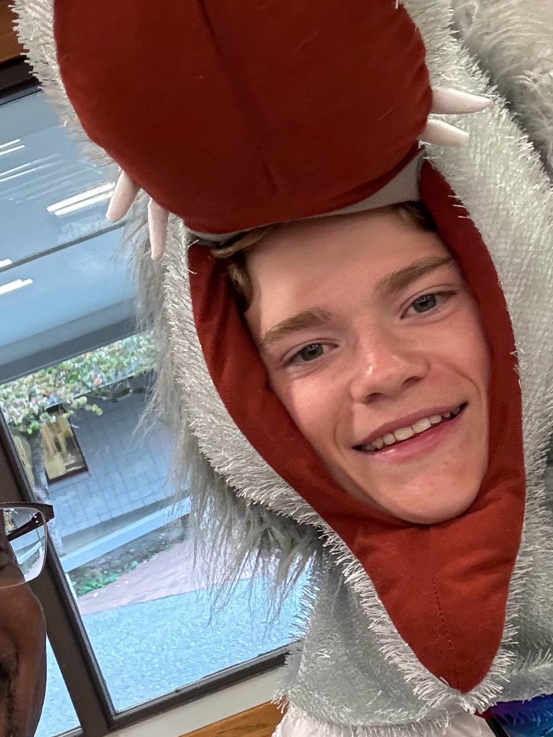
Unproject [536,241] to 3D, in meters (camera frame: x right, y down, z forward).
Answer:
(0.20, -0.10, 0.82)

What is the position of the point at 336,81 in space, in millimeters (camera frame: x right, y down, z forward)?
(38, -182, 677)

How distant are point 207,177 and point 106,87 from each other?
9 centimetres

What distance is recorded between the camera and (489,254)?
0.81 m

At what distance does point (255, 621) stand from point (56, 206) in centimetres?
124

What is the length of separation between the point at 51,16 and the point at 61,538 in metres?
2.26

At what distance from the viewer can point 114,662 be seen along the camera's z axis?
279cm

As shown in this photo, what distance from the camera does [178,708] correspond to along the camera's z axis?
2730 mm

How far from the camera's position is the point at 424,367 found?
0.81 metres

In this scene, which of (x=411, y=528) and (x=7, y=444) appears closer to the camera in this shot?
(x=411, y=528)

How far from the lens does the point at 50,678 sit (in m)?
2.79

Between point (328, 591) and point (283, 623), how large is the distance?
6.23 ft

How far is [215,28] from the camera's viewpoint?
65 cm

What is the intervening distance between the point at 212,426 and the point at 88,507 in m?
2.03

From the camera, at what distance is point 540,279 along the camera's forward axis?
821mm

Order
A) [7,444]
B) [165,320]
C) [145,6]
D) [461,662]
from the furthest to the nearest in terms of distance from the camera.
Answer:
[7,444], [165,320], [461,662], [145,6]

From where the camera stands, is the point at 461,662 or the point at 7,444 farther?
the point at 7,444

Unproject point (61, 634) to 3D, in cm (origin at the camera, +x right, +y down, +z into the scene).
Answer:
(-55, 69, 272)

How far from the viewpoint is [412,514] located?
0.81m

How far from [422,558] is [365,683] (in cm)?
16

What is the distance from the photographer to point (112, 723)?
9.01 feet

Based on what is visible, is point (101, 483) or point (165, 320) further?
point (101, 483)

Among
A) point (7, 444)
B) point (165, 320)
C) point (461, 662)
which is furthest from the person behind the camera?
point (7, 444)
